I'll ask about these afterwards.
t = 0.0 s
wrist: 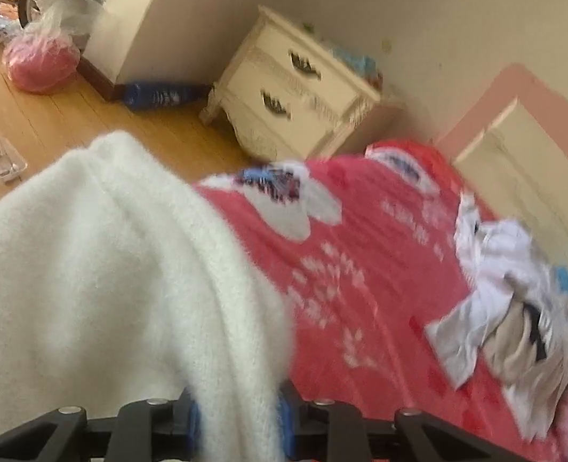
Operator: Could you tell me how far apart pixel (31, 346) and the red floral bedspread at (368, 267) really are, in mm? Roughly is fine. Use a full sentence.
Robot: distance from pixel (31, 346) to the red floral bedspread at (368, 267) is roughly 469 millimetres
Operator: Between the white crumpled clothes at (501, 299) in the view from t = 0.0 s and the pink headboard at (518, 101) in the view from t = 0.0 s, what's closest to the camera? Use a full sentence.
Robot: From the camera's viewpoint, the closer of the white crumpled clothes at (501, 299) in the view from t = 0.0 s and the pink headboard at (518, 101) in the view from t = 0.0 s is the white crumpled clothes.
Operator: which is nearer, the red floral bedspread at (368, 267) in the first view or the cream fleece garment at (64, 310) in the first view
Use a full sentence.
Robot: Of the cream fleece garment at (64, 310) in the first view and the red floral bedspread at (368, 267) in the first view, the one nearer the lens is the cream fleece garment.
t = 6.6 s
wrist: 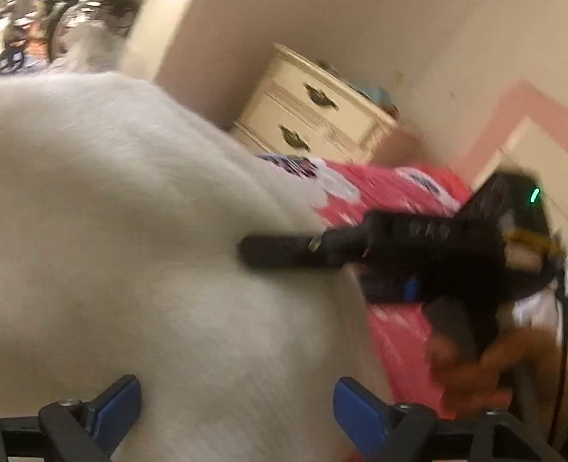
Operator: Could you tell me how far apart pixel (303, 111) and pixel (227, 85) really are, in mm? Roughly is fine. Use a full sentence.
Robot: Measured in 3D, the distance from pixel (303, 111) to pixel (227, 85) is 367 millimetres.
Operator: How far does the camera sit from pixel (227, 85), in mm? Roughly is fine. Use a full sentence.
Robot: Pixel (227, 85) sits 1562 millimetres from the camera.
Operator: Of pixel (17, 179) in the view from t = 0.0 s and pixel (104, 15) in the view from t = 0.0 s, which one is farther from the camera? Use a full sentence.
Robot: Of the two, pixel (104, 15) in the view from t = 0.0 s and pixel (17, 179) in the view from t = 0.0 s, the farther is pixel (104, 15) in the view from t = 0.0 s.
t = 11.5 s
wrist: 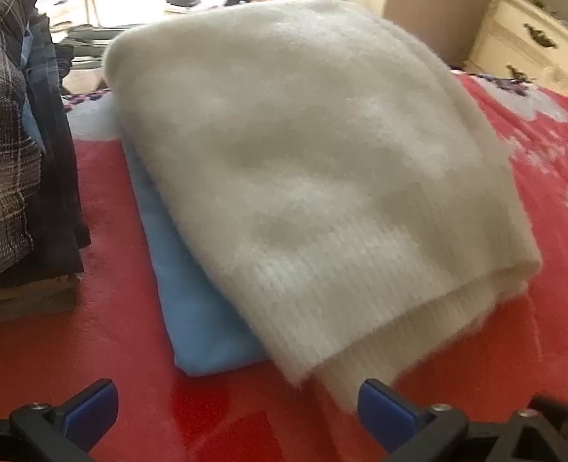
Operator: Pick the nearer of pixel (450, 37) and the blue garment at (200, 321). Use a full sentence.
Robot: Of pixel (450, 37) and the blue garment at (200, 321), the camera is closer to the blue garment at (200, 321).
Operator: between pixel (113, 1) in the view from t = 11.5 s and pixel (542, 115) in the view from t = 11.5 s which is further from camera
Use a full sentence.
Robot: Comparing how far pixel (113, 1) in the view from t = 11.5 s and pixel (542, 115) in the view from t = 11.5 s are from the camera, the farther is pixel (113, 1) in the view from t = 11.5 s.
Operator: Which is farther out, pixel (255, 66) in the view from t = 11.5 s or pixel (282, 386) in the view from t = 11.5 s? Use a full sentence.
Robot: Of pixel (255, 66) in the view from t = 11.5 s and pixel (282, 386) in the view from t = 11.5 s, the one sitting further away is pixel (255, 66) in the view from t = 11.5 s.
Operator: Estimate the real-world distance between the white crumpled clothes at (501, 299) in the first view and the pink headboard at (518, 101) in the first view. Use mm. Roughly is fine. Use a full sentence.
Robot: The pink headboard at (518, 101) in the first view lies at a distance from the white crumpled clothes at (501, 299) in the first view of about 914 millimetres.
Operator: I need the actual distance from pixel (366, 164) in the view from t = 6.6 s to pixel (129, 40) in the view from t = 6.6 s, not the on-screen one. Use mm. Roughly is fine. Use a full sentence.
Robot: The real-world distance between pixel (366, 164) in the view from t = 6.6 s and pixel (129, 40) in the view from t = 6.6 s is approximately 1044 millimetres.
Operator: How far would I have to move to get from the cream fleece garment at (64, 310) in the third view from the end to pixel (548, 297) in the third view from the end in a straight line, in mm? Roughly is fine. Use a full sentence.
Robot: From the cream fleece garment at (64, 310) in the third view from the end to pixel (548, 297) in the third view from the end it is 863 millimetres.
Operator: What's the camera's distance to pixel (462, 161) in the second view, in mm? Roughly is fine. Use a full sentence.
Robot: The distance from the camera to pixel (462, 161) in the second view is 1395 millimetres.
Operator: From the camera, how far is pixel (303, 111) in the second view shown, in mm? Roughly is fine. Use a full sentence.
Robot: The distance between the lens and pixel (303, 111) in the second view shown is 1410 millimetres.
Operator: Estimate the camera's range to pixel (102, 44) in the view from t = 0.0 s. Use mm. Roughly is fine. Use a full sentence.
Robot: The estimated depth of pixel (102, 44) in the view from t = 0.0 s from the camera is 1301 millimetres.
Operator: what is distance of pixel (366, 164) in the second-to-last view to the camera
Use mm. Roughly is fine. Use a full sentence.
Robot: Relative to the camera, pixel (366, 164) in the second-to-last view sits at a depth of 1295 millimetres.
